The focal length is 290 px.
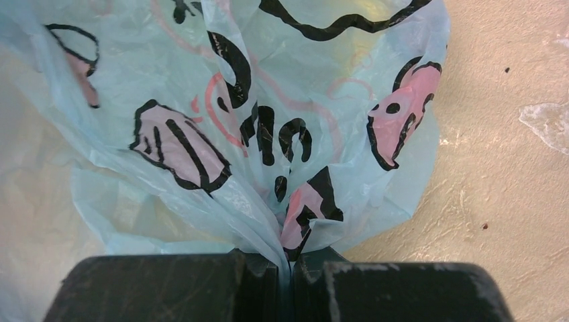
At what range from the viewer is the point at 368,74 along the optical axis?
123 mm

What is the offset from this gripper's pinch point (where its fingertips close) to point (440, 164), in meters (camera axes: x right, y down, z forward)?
(0.086, -0.027, 0.015)

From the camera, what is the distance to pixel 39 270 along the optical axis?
0.230 m

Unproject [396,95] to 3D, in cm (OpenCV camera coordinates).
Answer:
(3.8, -2.4, 10.2)

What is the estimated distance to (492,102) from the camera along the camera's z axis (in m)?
0.154

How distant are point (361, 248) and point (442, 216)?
50 mm

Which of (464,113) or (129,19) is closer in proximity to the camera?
(129,19)

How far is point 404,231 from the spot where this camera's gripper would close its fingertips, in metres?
0.074

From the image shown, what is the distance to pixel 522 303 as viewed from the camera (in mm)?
159

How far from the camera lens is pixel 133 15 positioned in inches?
4.62

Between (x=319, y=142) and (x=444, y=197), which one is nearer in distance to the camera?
(x=319, y=142)

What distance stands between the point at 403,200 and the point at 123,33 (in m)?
0.149

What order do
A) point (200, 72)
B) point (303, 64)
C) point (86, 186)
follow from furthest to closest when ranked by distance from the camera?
point (86, 186) → point (303, 64) → point (200, 72)

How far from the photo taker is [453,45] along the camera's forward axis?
15.6 cm

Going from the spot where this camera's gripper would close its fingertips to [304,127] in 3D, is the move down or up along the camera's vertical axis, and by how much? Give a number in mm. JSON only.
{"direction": "up", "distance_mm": 42}

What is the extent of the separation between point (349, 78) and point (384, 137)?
0.042 m

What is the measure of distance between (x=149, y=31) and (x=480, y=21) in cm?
16.2

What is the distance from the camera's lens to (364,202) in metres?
0.094

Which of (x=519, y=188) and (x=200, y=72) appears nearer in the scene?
(x=200, y=72)

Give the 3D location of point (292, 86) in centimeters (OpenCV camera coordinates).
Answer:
(0.1, -3.6, 13.4)

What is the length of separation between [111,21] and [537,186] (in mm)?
218

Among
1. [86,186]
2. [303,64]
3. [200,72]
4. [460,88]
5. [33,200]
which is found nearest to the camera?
[200,72]

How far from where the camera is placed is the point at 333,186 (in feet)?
0.309

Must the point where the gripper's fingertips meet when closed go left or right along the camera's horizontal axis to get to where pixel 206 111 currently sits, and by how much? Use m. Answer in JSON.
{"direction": "left", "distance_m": 0.027}

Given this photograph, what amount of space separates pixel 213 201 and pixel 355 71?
8.4 cm

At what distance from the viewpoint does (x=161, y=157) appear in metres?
0.094

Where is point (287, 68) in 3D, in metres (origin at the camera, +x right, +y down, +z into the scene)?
(-0.001, -0.046, 0.137)
